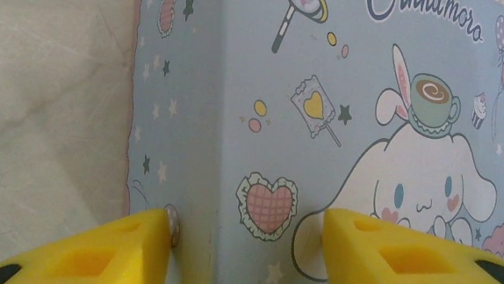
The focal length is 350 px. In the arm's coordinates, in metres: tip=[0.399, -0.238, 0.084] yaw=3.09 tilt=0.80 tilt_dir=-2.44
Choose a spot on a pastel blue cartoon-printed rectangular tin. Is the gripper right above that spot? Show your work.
Pastel blue cartoon-printed rectangular tin: at (319, 61)
Going straight down, the gripper lands at: (246, 227)
Gap right in the picture: about 0.014 m
Gap up in the picture: about 0.045 m
Picture right, in the arm's axes = (cos(yaw), sin(yaw)) = (cos(3.09), sin(3.09)) = (-0.999, 0.052)
Picture up, in the arm's axes = (-sin(yaw), cos(yaw)) = (-0.052, -0.999)
Move = gap right * picture right + gap up * picture up = 0.014 * (-0.999, 0.052) + 0.045 * (-0.052, -0.999) = (-0.016, -0.044) m
Goal = tip + move = (0.399, -0.238) + (-0.016, -0.044) = (0.383, -0.282) m
Distance to move = sqrt((-0.016)^2 + (-0.044)^2) = 0.047 m
Lined up (within 0.02 m)? 0.047 >= 0.02, so no
